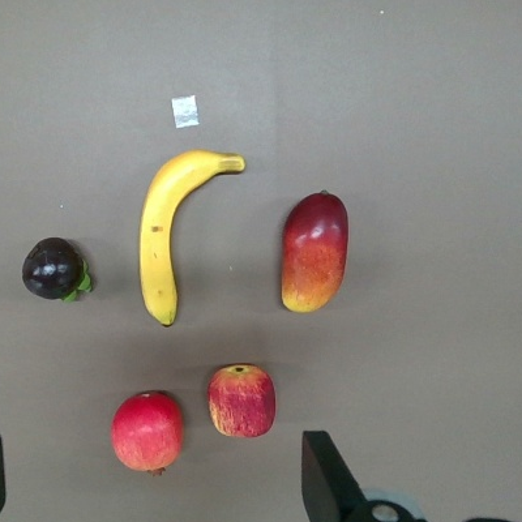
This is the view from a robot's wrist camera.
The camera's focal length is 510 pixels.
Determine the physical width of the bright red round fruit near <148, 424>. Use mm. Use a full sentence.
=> The span of the bright red round fruit near <148, 424> from edge to edge is 72 mm.
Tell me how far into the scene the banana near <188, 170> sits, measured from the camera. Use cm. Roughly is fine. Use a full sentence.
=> From the lens, the banana near <188, 170> is about 49 cm away.
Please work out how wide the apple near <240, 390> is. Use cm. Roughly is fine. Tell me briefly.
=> For the apple near <240, 390>, the width is 7 cm.
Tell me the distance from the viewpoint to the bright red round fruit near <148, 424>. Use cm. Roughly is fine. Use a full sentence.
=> The distance from the camera to the bright red round fruit near <148, 424> is 51 cm.
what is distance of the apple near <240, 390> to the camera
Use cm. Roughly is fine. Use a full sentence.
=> In camera coordinates, the apple near <240, 390> has a depth of 51 cm.
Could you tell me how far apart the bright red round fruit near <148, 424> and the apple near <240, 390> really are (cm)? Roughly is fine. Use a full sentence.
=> Between the bright red round fruit near <148, 424> and the apple near <240, 390>, the distance is 10 cm.
